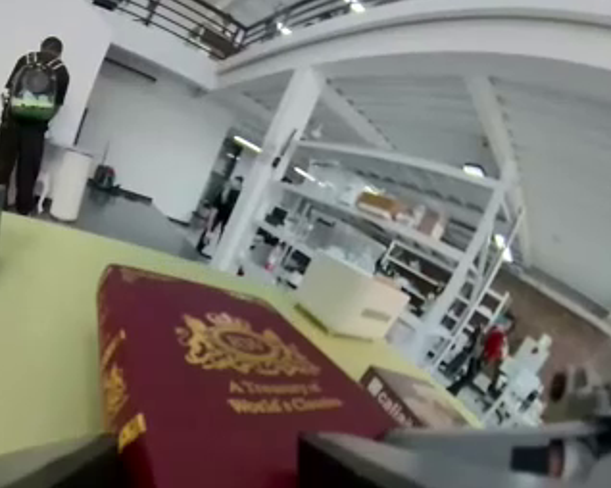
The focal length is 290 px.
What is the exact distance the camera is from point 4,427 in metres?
0.076

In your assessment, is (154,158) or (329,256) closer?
(329,256)

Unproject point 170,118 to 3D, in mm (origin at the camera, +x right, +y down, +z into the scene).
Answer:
(-2463, -2569, 5123)

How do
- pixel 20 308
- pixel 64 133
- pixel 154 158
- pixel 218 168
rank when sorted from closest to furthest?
1. pixel 20 308
2. pixel 64 133
3. pixel 154 158
4. pixel 218 168

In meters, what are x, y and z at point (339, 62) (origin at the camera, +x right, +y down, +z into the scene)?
(0.381, -1.633, 2.582)

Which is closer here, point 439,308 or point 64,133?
point 439,308

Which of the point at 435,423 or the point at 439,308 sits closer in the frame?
the point at 435,423

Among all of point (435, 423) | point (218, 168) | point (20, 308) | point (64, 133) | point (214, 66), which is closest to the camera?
point (20, 308)

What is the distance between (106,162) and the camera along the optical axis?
4.622 m

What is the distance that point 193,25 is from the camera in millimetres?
4330

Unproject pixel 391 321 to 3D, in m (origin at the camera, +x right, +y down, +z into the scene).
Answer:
(0.190, 0.162, 0.635)

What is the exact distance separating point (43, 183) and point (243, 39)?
425.1cm

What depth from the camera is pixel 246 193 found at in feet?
9.749

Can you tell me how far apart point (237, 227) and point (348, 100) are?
2326mm

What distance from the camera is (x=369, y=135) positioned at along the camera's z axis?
4.310 metres

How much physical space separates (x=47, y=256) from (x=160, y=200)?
19.829ft

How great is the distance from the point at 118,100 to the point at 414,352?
5784 millimetres

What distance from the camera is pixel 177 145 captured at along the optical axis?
17.794ft

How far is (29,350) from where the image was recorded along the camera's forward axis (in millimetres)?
132

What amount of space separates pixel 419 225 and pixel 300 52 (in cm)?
231.1

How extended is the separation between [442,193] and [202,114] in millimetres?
4985

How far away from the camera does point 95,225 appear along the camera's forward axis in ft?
8.366

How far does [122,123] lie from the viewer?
4578mm
